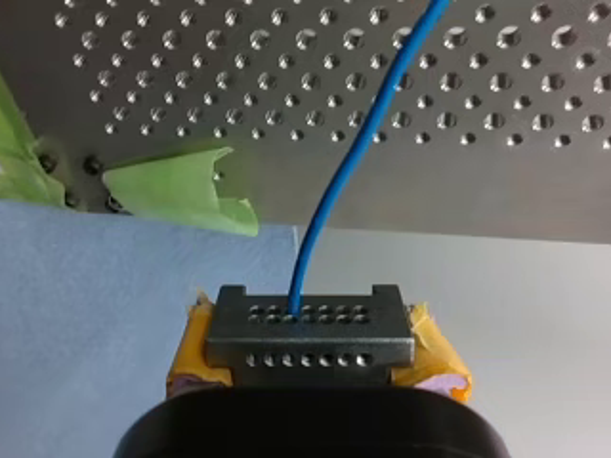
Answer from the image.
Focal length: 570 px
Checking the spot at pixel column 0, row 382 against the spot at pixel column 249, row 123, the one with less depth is the spot at pixel column 249, row 123.
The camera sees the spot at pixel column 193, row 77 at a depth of 27.3 cm.
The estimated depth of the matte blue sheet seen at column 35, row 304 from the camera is 44.3 cm.
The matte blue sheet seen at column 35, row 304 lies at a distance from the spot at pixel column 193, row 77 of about 26.5 cm.
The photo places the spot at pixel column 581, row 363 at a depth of 41.8 cm.
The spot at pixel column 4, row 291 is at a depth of 43.7 cm.
